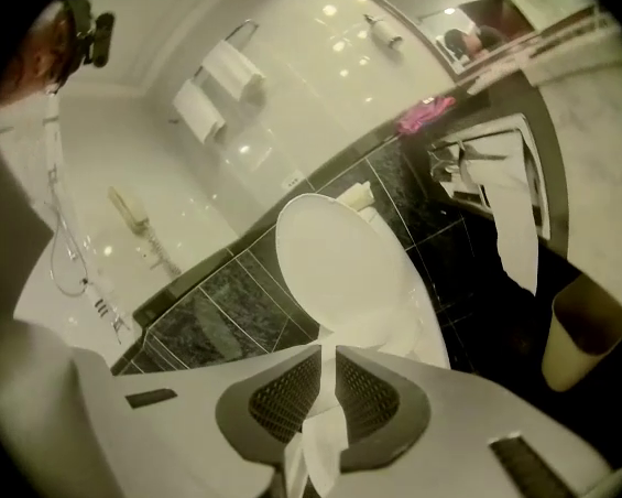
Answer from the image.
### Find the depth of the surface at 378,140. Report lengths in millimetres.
516 millimetres

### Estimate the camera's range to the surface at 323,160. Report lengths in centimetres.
59.5 centimetres

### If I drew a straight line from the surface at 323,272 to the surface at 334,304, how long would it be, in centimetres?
11.4 centimetres

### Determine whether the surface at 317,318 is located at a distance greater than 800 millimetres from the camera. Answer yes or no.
no

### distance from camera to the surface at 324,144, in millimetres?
571 millimetres

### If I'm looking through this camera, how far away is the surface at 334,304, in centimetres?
52.3 centimetres

